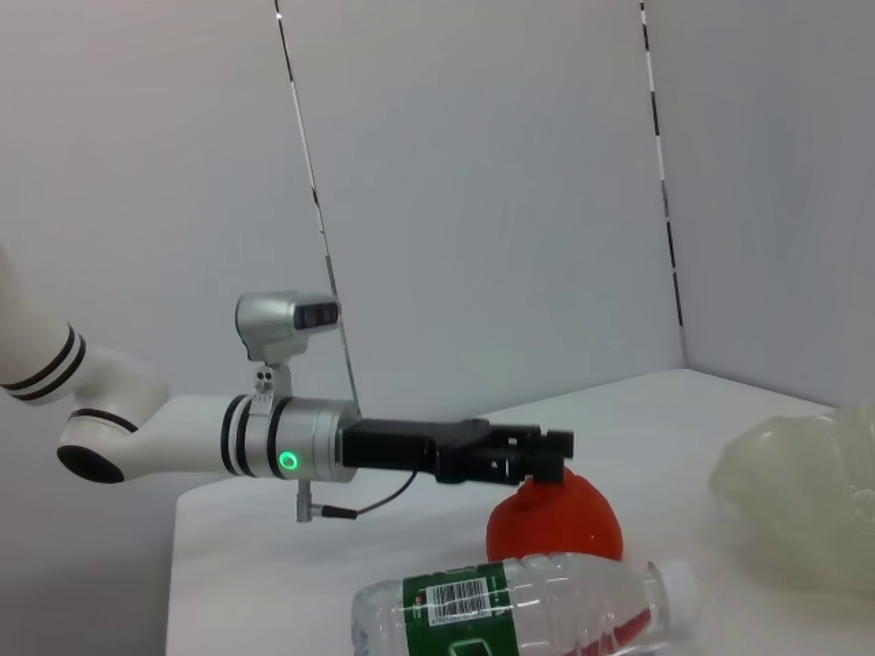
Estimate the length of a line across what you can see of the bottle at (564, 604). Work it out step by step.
Real size ≈ 18.0 cm
Edges: (353, 604), (696, 604)
Apparent size = 696 − 353 = 343 px
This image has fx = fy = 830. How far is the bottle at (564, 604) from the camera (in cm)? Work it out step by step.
Depth = focal length × real size ÷ apparent size = 830 × 18.0 ÷ 343 = 43.6 cm
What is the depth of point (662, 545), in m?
0.56
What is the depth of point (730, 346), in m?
0.93
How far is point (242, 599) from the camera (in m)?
0.59
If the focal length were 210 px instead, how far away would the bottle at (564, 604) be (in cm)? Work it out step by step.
Depth = focal length × real size ÷ apparent size = 210 × 18.0 ÷ 343 = 11.0 cm
